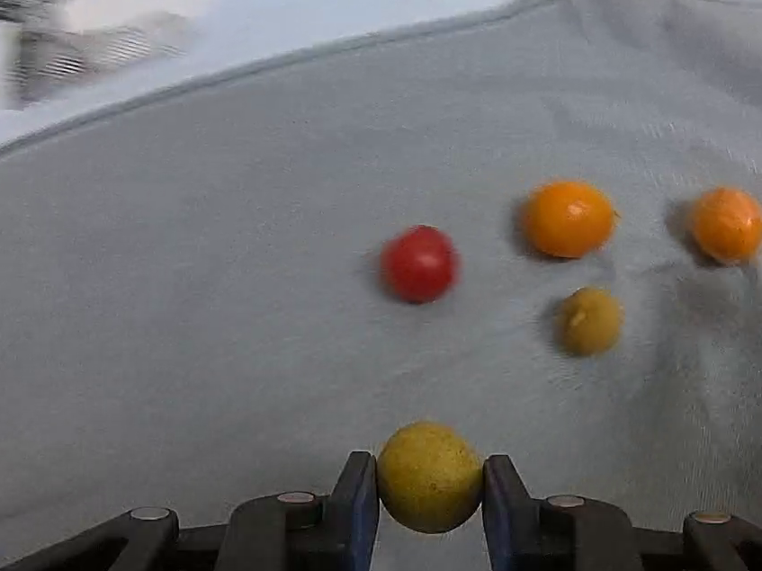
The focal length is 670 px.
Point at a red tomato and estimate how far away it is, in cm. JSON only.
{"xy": [419, 261], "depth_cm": 26.6}
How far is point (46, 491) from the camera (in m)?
0.222
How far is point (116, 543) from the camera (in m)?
0.086
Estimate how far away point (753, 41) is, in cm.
36.0
